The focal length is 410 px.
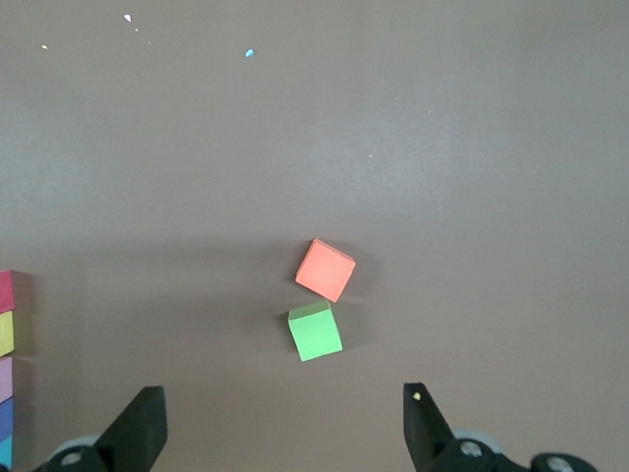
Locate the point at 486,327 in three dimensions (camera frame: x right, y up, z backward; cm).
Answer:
(25.4, -13.5, -59.7)

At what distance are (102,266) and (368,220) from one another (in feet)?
1.31

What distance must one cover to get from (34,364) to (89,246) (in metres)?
0.21

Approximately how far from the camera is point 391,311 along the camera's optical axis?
0.60 metres

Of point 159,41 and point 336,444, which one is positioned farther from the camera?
point 336,444

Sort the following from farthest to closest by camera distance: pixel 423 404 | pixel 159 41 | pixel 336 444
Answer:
1. pixel 336 444
2. pixel 159 41
3. pixel 423 404

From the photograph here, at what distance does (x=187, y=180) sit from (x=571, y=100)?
1.815 ft

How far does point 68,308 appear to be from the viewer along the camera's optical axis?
601 mm

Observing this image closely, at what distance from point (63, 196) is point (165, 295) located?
207 millimetres

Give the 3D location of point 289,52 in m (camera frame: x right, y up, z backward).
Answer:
(-0.035, 0.255, -0.565)

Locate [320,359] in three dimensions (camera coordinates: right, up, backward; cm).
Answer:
(0.9, -18.5, -60.4)

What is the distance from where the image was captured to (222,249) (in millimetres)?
590

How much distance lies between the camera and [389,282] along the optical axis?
0.59 m

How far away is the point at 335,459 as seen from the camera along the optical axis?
2.029ft

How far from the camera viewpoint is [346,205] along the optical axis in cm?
58.3

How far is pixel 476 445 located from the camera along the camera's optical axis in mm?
102

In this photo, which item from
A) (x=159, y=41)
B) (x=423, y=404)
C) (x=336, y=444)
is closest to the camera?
(x=423, y=404)

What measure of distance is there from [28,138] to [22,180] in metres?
0.06

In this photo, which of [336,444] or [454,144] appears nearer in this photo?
[454,144]

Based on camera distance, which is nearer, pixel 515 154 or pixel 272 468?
pixel 515 154

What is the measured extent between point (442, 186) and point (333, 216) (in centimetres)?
16.1

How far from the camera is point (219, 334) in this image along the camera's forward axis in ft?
1.98

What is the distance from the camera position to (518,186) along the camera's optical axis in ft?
1.89
